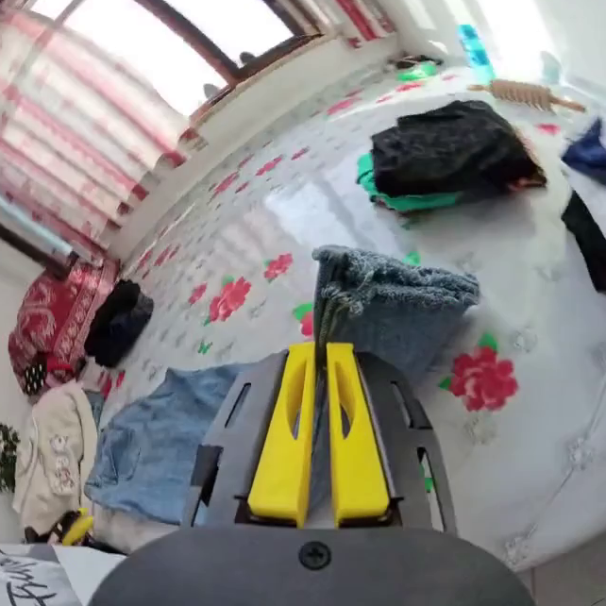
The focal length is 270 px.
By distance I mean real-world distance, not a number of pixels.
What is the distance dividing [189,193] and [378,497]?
234.5cm

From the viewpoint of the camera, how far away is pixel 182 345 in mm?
766

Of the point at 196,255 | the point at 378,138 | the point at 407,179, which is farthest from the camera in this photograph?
the point at 196,255

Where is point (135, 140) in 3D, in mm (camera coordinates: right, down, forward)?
(-1198, -1239, 1555)

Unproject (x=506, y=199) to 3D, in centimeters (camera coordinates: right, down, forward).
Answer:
(40.4, -22.9, 43.0)

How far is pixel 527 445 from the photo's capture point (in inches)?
8.49

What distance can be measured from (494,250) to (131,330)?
125.9 cm

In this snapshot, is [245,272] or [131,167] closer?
[245,272]

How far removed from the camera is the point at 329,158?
0.963m

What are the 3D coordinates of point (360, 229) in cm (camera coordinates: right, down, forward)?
(13.2, -17.5, 61.3)

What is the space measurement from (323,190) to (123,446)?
0.987m

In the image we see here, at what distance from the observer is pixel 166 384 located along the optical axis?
2.067 ft

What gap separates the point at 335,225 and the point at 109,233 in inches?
90.53

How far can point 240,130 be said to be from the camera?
175.7 cm

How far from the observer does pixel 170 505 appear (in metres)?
0.401

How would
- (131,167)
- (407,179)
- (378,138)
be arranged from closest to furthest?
(407,179)
(378,138)
(131,167)

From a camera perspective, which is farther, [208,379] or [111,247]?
[111,247]

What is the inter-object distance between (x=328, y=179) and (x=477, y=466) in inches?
34.57

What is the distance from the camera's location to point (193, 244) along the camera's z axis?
1262 mm

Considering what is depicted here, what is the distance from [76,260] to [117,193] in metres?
0.764

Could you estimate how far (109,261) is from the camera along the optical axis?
7.102ft

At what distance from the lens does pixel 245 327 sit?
63.7 centimetres
